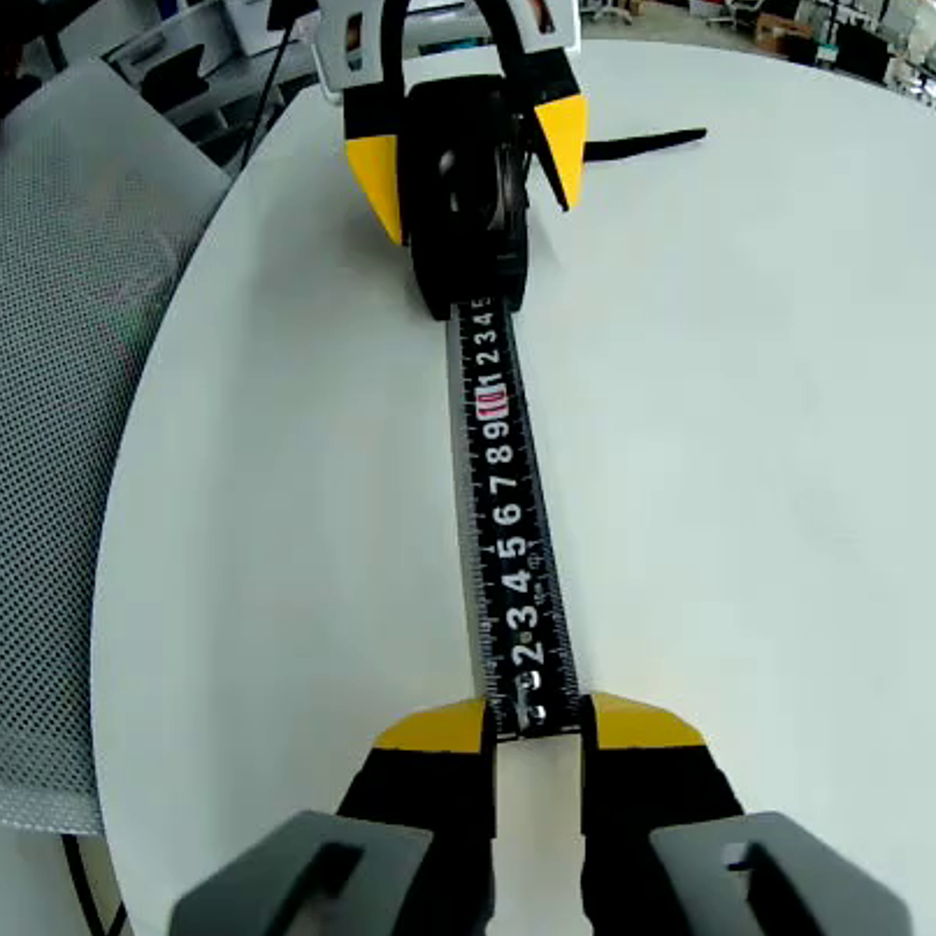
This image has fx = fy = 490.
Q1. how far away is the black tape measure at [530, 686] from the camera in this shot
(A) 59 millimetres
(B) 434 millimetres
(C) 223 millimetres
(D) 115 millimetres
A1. D

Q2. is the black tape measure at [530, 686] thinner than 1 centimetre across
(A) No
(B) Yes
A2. A

